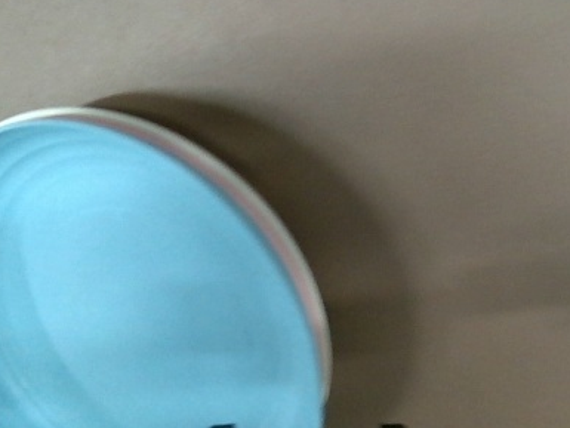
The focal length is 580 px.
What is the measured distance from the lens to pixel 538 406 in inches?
9.45

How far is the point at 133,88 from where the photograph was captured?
24.6 cm

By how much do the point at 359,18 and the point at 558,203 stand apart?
101mm

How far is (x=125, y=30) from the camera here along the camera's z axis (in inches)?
9.32

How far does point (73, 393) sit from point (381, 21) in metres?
0.226

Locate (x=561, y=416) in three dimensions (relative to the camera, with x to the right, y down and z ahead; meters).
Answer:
(0.123, 0.090, 0.238)

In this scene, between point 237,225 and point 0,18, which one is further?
point 0,18

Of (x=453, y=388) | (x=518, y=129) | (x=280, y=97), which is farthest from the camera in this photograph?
(x=453, y=388)

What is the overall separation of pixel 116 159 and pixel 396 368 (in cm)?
14.9

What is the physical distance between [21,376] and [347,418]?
15.9 cm

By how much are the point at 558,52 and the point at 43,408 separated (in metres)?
0.278

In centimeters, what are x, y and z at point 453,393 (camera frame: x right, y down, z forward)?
(7.7, 8.2, 25.2)

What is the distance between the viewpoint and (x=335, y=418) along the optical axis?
0.910 feet

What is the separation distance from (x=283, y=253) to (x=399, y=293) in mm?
62

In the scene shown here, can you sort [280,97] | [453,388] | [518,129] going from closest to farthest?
1. [518,129]
2. [280,97]
3. [453,388]

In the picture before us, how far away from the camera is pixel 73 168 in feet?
0.775

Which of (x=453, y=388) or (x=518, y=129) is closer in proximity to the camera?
(x=518, y=129)

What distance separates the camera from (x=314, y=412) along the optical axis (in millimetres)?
226

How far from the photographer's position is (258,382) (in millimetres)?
247

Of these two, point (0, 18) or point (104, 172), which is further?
point (0, 18)

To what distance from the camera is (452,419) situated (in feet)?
0.843

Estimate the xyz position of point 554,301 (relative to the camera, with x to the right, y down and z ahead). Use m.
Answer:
(0.109, 0.035, 0.221)

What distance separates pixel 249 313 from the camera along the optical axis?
0.771ft
